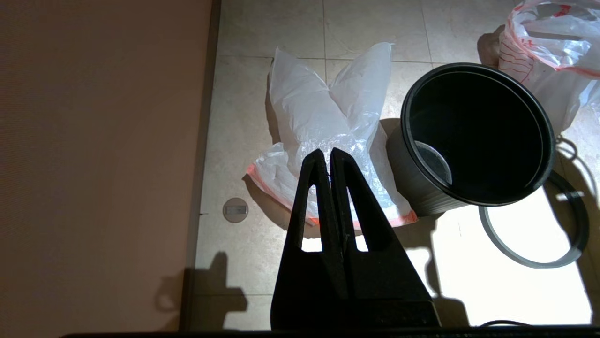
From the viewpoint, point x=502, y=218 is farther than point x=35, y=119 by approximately 48 cm.
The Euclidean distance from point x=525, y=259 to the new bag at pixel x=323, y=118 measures 57 cm.
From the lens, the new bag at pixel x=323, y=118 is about 62 cm away.
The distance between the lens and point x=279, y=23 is 101 cm.
